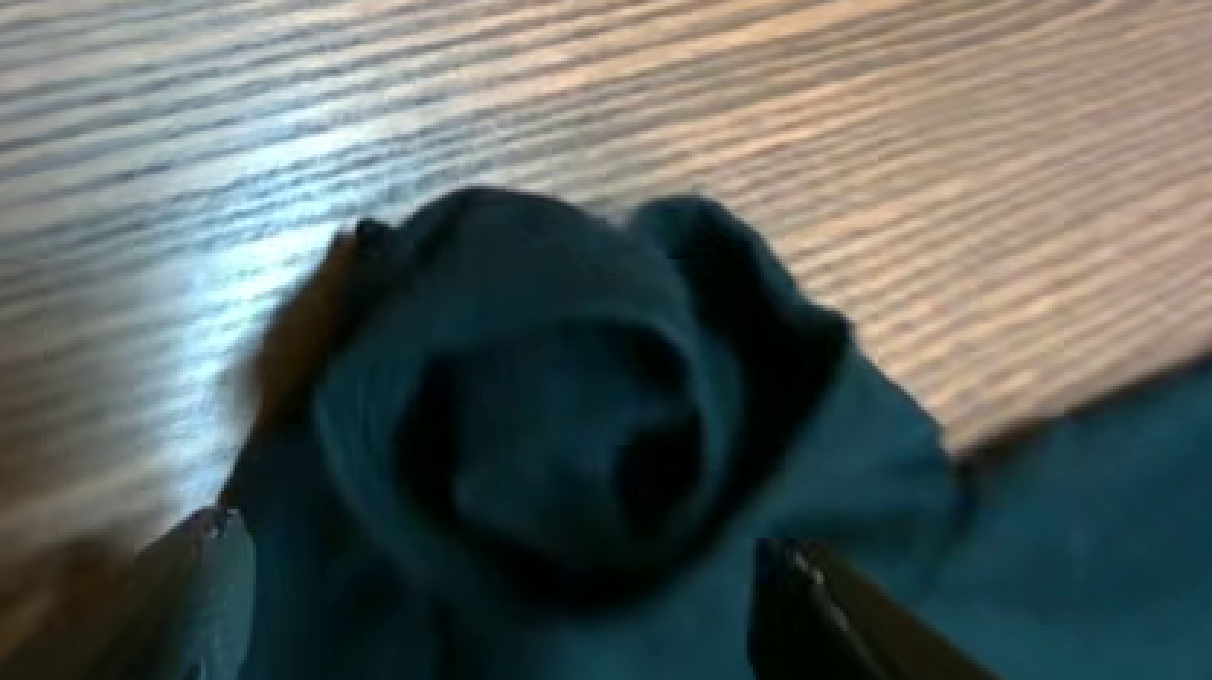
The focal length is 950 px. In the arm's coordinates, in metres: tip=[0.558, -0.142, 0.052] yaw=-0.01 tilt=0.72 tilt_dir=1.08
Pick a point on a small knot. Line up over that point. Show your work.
Small knot: at (536, 399)
Going straight down, the gripper lands at: (377, 504)
Error right in the image ≈ 0.024 m
Error up in the image ≈ 0.015 m
Image right, in the arm's axes = (cos(yaw), sin(yaw)) = (cos(-0.01), sin(-0.01)) = (1.000, -0.010)
Image up, in the arm's axes = (-sin(yaw), cos(yaw)) = (0.010, 1.000)
Move = error right × image right + error up × image up = 0.024 × (1.000, -0.010) + 0.015 × (0.010, 1.000) = (0.024, 0.015) m
Target = tip + move = (0.558, -0.142) + (0.024, 0.015) = (0.582, -0.127) m
Length of the move = √(0.024² + 0.015²) = 0.028 m
Already lined up (within 0.02 m)? 0.028 ≥ 0.02, so no
